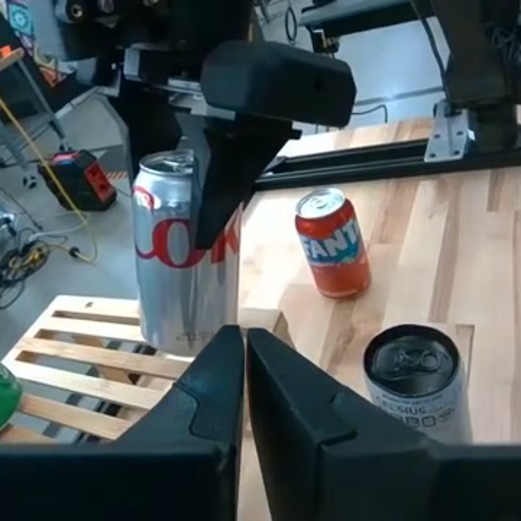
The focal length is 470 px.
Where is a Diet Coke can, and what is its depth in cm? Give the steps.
Pixel: (188, 277)
Edges: (136, 253), (238, 253)
Span in pixels = 238 - 136 = 102 px
Real span ~ 6.0 cm
Depth = focal length * real span / span in pixels = 470 * 6.0 / 102 = 27.6 cm
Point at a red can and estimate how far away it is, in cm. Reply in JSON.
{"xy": [327, 219], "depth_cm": 48.9}
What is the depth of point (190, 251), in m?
0.27
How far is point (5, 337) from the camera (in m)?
2.43
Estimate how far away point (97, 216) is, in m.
3.13
